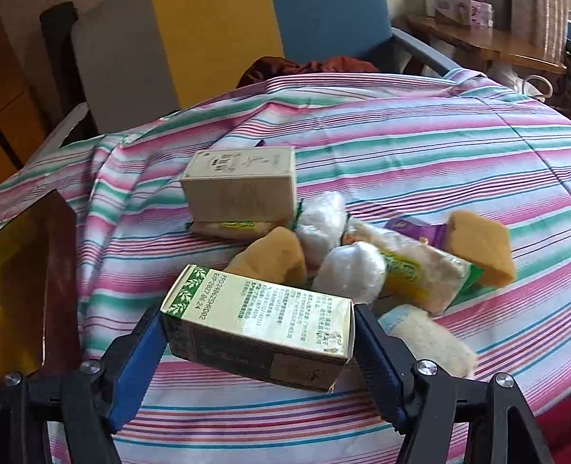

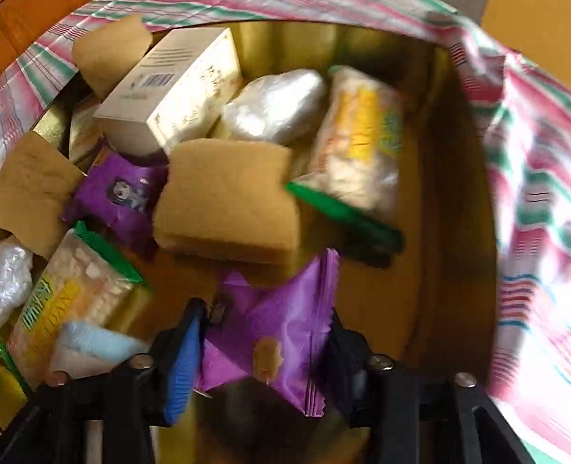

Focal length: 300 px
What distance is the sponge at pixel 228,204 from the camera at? Around 0.124m.
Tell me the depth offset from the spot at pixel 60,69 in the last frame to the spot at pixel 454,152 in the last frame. Around -0.144m.
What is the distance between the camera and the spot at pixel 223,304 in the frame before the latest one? Around 0.104m.
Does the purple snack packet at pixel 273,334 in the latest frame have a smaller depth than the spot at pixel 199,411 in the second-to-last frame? Yes.
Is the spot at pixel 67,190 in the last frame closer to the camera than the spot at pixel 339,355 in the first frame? No.
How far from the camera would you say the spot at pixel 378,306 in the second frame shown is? Around 0.136m.
